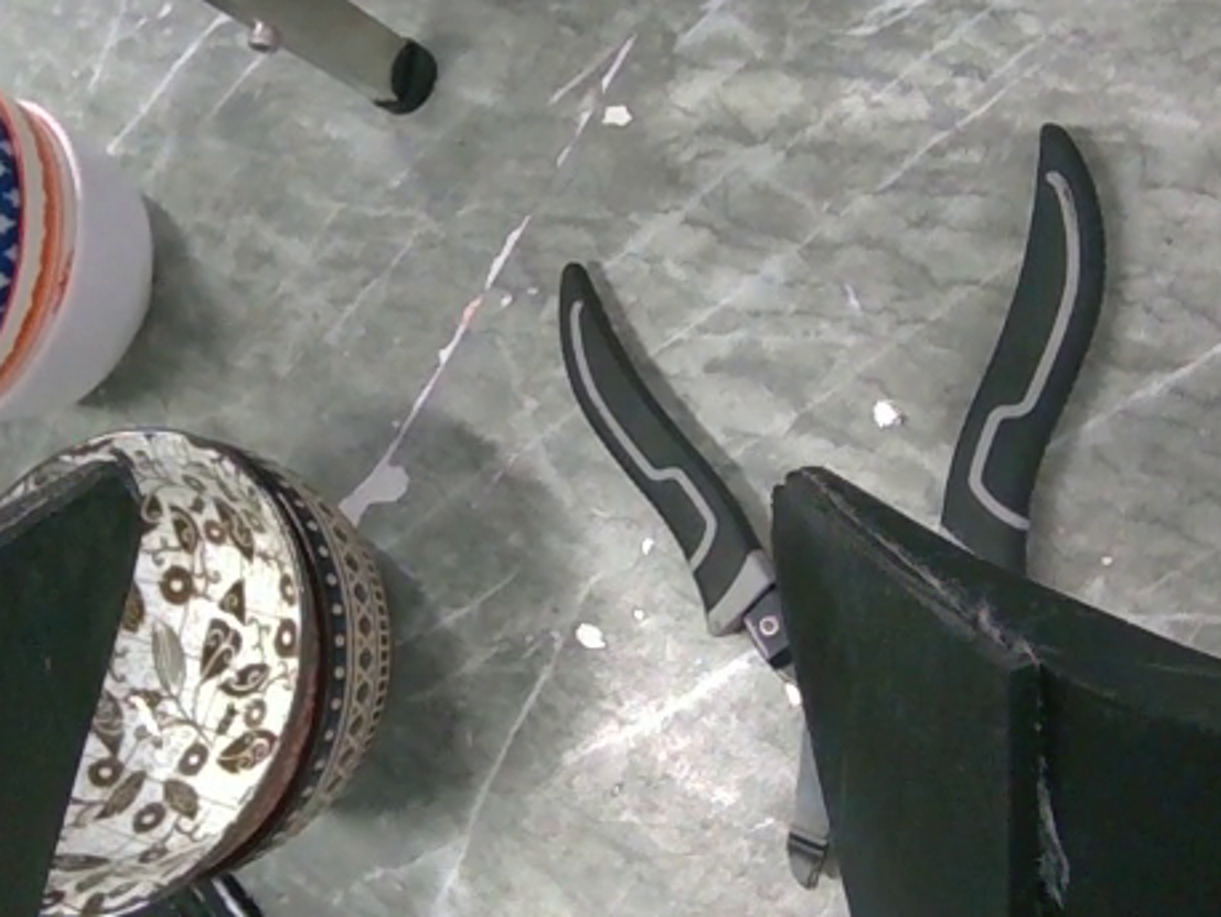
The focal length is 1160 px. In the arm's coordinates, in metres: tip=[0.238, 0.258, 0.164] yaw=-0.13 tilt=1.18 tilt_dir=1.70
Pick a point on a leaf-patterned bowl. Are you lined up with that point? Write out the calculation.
Leaf-patterned bowl: at (214, 670)
Going straight down, the gripper lands at: (830, 549)
Error right in the picture ≈ -0.123 m
Error up in the picture ≈ -0.027 m
Picture right, in the arm's axes = (cos(yaw), sin(yaw)) = (cos(-0.13), sin(-0.13)) = (0.992, -0.130)
Picture up, in the arm's axes = (-sin(yaw), cos(yaw)) = (0.130, 0.992)
Move = error right × picture right + error up × picture up = -0.123 × (0.992, -0.130) + (-0.027) × (0.130, 0.992) = (-0.126, -0.011) m
Target = tip + move = (0.238, 0.258) + (-0.126, -0.011) = (0.112, 0.247) m
Distance to move = √((-0.126)² + (-0.011)²) = 0.126 m
Lined up (within 0.02 m)? 0.126 ≥ 0.02, so no
